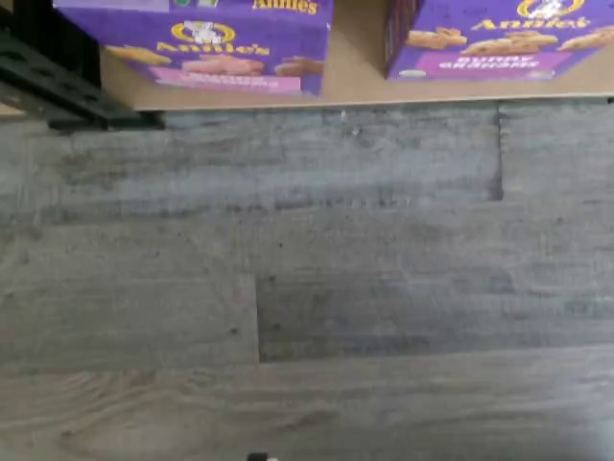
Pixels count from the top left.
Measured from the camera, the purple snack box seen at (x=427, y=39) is 37.4 cm away.
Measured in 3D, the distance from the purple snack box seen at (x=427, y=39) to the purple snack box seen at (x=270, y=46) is 10.7 cm.
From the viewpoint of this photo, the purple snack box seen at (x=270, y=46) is 33.5 cm away.
